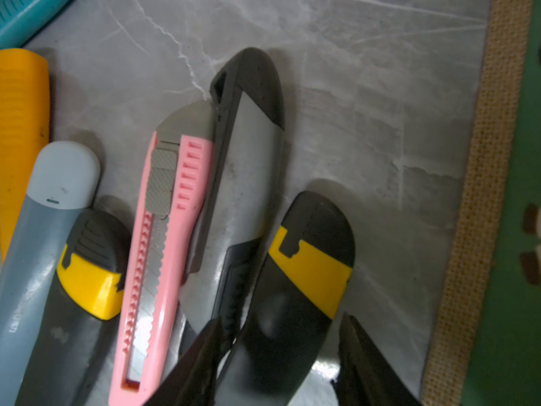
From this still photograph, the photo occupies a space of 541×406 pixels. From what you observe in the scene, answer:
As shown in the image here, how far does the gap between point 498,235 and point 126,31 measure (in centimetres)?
22.5

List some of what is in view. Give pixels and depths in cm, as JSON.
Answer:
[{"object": "tabletop", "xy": [374, 105], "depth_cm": 11.8}, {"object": "orange knife", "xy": [15, 122], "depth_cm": 13.3}]

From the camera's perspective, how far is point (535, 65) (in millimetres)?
97

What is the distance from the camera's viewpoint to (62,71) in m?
0.15

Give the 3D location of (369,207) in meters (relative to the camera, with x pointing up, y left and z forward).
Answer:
(-0.002, -0.051, 0.116)

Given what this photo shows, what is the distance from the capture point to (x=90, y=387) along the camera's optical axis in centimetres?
12.9

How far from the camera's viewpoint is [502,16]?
0.11 m

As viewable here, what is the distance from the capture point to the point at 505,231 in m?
0.10

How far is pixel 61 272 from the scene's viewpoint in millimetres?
122

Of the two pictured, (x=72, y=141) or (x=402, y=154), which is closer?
(x=402, y=154)

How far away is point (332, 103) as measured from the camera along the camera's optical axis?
12.1 cm

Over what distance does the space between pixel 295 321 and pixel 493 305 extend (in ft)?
0.28

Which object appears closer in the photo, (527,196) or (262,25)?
(527,196)

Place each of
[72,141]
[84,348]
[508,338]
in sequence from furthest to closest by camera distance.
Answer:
[72,141], [84,348], [508,338]

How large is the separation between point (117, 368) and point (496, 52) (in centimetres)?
23.9

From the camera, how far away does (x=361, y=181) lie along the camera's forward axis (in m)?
0.12

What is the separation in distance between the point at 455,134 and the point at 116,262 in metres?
0.18

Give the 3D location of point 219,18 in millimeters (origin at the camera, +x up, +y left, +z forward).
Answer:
(101, 30, 134)
